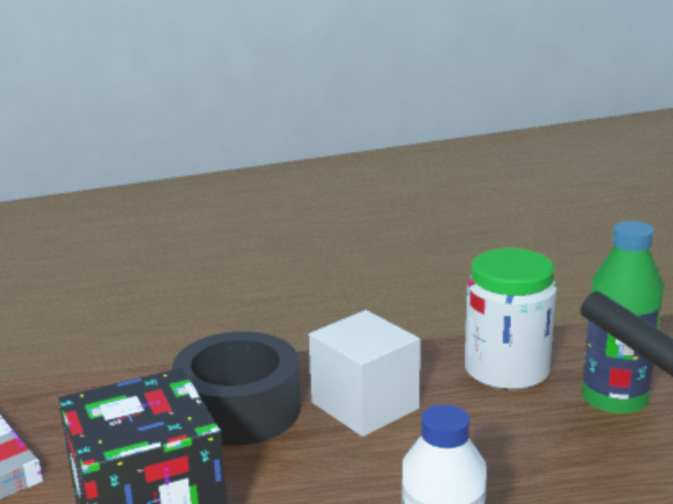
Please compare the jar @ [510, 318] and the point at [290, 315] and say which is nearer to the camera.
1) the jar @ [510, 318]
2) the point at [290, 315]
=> 1) the jar @ [510, 318]
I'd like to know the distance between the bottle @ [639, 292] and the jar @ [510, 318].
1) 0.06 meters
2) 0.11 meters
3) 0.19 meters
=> 2) 0.11 meters
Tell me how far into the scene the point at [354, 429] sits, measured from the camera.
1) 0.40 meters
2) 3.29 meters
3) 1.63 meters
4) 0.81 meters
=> 4) 0.81 meters
